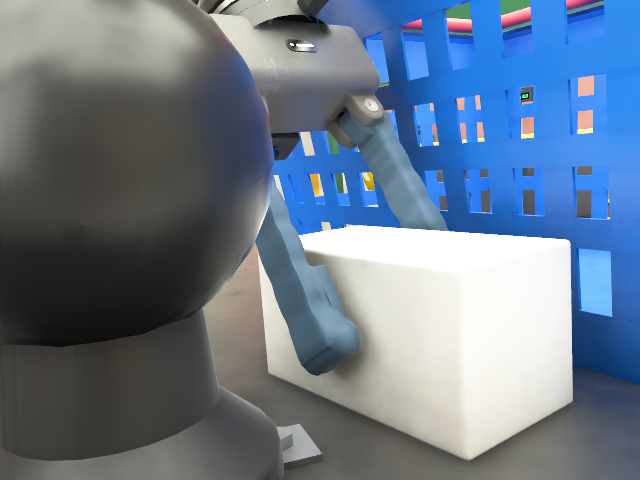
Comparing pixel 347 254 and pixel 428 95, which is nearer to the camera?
pixel 347 254

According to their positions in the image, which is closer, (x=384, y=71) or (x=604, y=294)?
(x=604, y=294)

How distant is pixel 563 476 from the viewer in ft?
0.649

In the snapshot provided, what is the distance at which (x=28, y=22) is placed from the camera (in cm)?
13.9

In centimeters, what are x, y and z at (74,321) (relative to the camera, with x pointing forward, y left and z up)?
(15.7, 6.4, -2.1)

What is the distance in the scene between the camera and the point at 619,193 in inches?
9.84

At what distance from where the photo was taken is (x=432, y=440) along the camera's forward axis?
0.222 m

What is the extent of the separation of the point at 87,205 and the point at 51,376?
6.0 centimetres

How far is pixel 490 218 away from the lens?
314mm

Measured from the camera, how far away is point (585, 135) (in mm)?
256

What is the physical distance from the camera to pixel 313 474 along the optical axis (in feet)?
0.691

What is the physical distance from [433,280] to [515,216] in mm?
110

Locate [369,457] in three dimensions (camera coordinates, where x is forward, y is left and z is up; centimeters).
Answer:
(22.0, -1.8, -8.0)

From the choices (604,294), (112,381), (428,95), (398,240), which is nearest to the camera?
(112,381)

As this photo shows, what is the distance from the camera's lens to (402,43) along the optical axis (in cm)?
33.7

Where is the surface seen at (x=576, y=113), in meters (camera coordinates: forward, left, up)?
(0.580, -0.249, 0.123)

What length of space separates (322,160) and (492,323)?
25.1 centimetres

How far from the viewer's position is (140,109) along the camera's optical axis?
143 millimetres

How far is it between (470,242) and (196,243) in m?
0.133

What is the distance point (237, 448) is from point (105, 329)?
5.9cm

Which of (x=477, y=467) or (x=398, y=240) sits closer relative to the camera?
(x=477, y=467)

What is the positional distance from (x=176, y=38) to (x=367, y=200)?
432 mm

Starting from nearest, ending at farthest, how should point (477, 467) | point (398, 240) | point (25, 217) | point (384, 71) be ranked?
point (25, 217)
point (477, 467)
point (398, 240)
point (384, 71)
